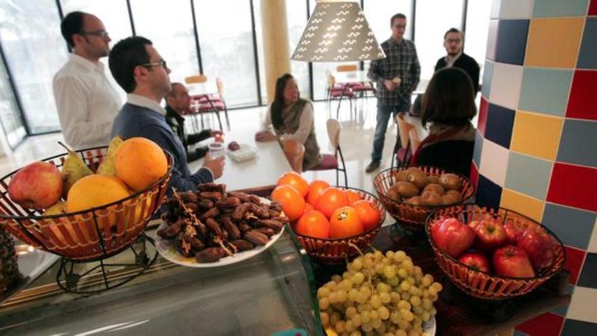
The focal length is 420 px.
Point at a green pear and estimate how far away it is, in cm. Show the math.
Pixel: (72, 170)
Endpoints: (66, 197), (74, 152)
Size in the image = sqrt((74 - 66)**2 + (197 - 152)**2) = 46 px
True size ~ 7.4 cm
Depth = focal length * true size / size in the image = 420 * 7.4 / 46 = 67.6 cm
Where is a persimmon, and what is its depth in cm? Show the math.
Pixel: (313, 225)
Endpoints: (296, 222), (329, 227)
Size in the image = sqrt((329 - 296)**2 + (227 - 222)**2) = 33 px
True size ~ 7.1 cm
Depth = focal length * true size / size in the image = 420 * 7.1 / 33 = 90.4 cm
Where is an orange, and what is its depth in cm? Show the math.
Pixel: (140, 163)
Endpoints: (122, 142), (156, 181)
Size in the image = sqrt((156 - 122)**2 + (181 - 142)**2) = 52 px
True size ~ 7.8 cm
Depth = focal length * true size / size in the image = 420 * 7.8 / 52 = 63.0 cm
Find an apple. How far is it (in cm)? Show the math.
Pixel: (36, 186)
Endpoints: (8, 194), (62, 178)
Size in the image = sqrt((62 - 8)**2 + (194 - 178)**2) = 56 px
True size ~ 8.2 cm
Depth = focal length * true size / size in the image = 420 * 8.2 / 56 = 61.5 cm
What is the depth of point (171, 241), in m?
0.721
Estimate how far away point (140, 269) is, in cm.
73.7
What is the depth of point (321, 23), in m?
1.067
